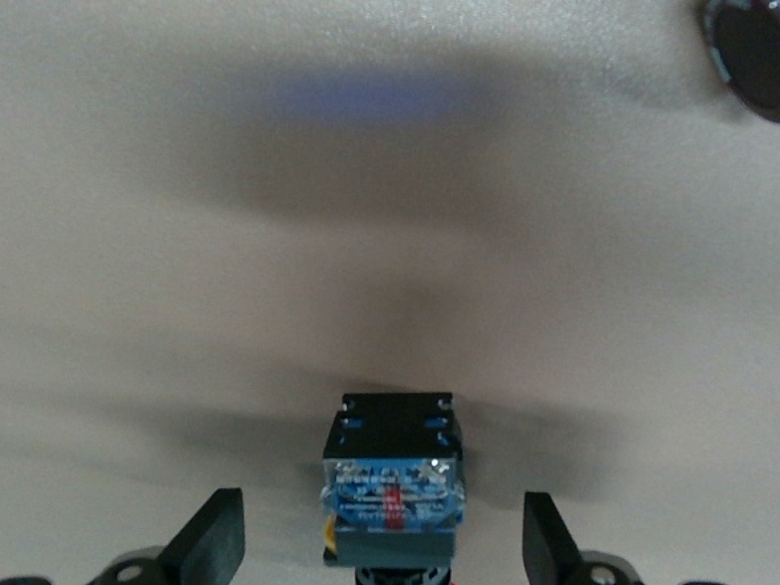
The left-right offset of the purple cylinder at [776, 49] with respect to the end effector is 73 mm right.
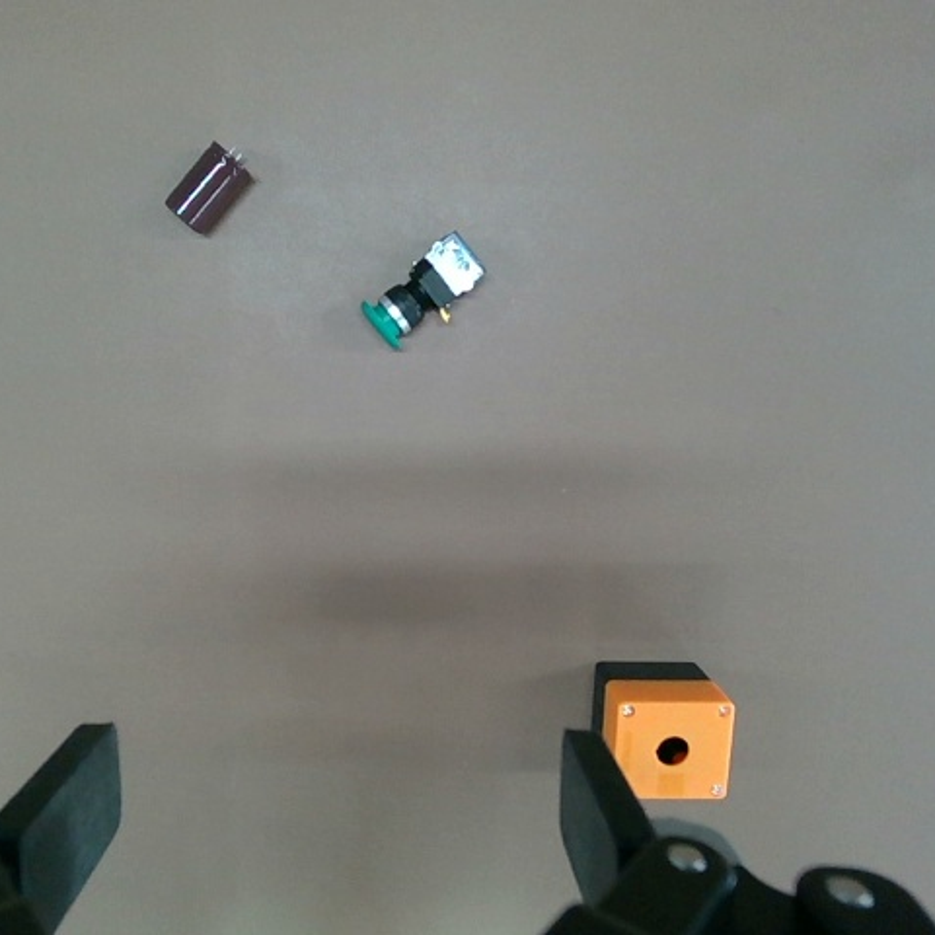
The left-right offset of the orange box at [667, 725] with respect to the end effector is 194 mm right.
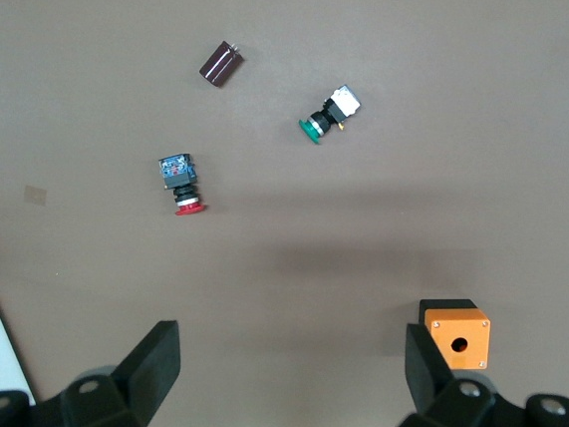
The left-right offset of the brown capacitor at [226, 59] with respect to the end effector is 104 mm left.
